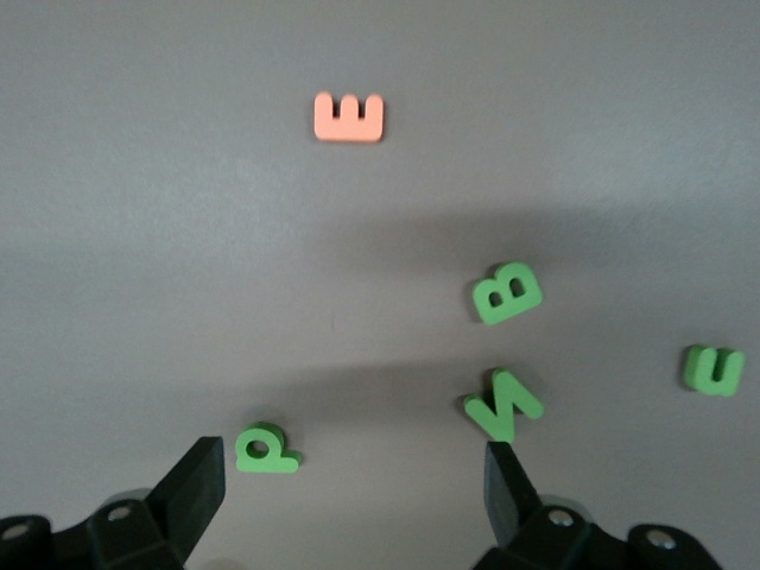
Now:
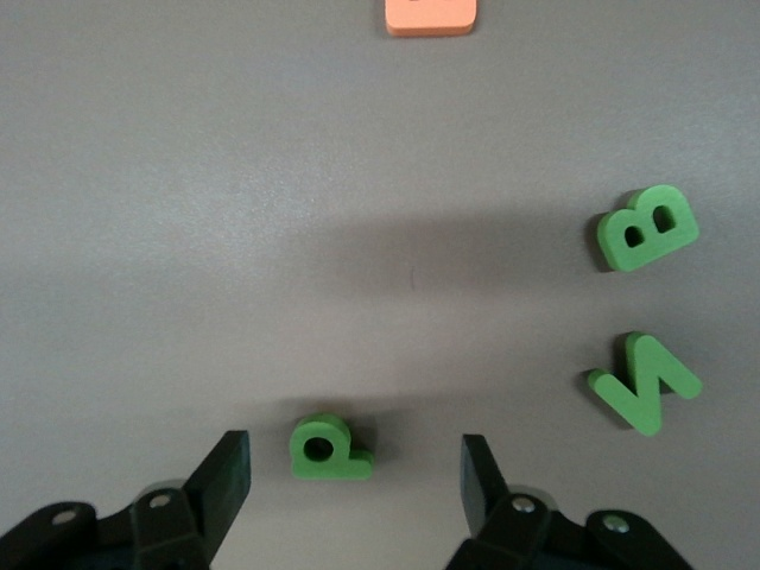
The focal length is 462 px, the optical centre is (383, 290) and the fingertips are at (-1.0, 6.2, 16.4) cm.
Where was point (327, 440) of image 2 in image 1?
[265, 443]
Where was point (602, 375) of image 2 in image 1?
[472, 399]
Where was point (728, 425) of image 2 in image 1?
[564, 438]
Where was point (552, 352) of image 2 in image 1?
[438, 380]
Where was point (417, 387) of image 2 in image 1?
[336, 404]
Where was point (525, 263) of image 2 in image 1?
[417, 314]
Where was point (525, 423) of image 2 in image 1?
[417, 433]
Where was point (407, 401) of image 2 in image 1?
[328, 414]
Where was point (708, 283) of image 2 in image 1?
[548, 335]
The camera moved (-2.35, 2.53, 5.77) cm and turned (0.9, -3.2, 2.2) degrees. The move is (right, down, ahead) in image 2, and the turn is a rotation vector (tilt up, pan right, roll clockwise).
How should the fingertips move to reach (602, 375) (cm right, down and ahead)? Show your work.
In image 1: (472, 399)
Lens distortion: small
Without the rotation = (472, 399) rotated by (-0.9, 3.2, -2.2) degrees = (504, 404)
Parallax in x = 504 - 602 = -98 px
Pixels from centre = 504 - 383 = 121 px
Depth = (focal length * move right - pixels from centre * move ahead) / parallax = (462 * (-2.35) - 121 * 5.77) / (-98) = (-1085.7 - 698.17) / (-98) = -1783.87 / (-98) = 18.2 cm
Right of the camera = (x - centre x) * depth / focal length = (602 - 383) * 18.2 / 462 = 8.6 cm
Down from the camera = (y - centre y) * depth / focal length = (375 - 290) * 18.2 / 462 = 3.3 cm
Offset = (right, down, depth) - fingertips = (8.6, 3.3, 18.2) - (-1.0, 6.2, 16.4) = (9.6, -2.9, 1.8) cm
If I closed now, would that point be between the fingertips? no
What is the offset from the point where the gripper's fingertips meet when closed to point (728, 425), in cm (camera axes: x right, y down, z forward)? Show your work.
In image 1: (564, 438)
Lens distortion: small
Without the rotation = (564, 438) rotated by (-0.9, 3.2, -2.2) degrees = (601, 442)
Parallax in x = 601 - 728 = -127 px
Pixels from centre = 601 - 383 = 218 px
Depth = (focal length * move right - pixels from centre * move ahead) / parallax = (462 * (-2.35) - 218 * 5.77) / (-127) = (-1085.7 - 1257.86) / (-127) = -2343.56 / (-127) = 18.5 cm
Right of the camera: about 14.0 cm
Down from the camera: about 5.5 cm
Offset = (right, down, depth) - fingertips = (14.0, 5.5, 18.5) - (-1.0, 6.2, 16.4) = (15.0, -0.7, 2.1) cm
If I closed now, would that point be between the fingertips? no
